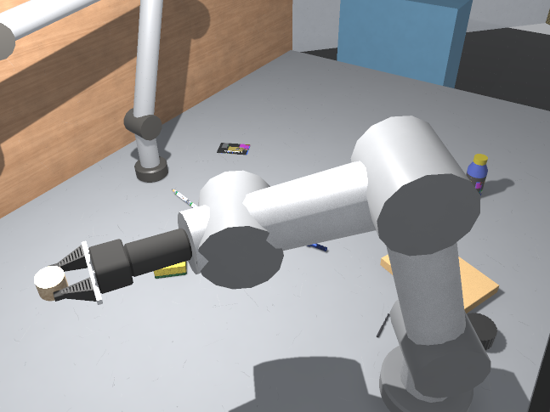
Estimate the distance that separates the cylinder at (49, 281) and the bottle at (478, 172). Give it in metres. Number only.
0.948
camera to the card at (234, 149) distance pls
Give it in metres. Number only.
1.411
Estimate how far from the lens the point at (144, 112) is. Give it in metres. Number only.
1.193
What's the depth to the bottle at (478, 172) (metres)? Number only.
1.168
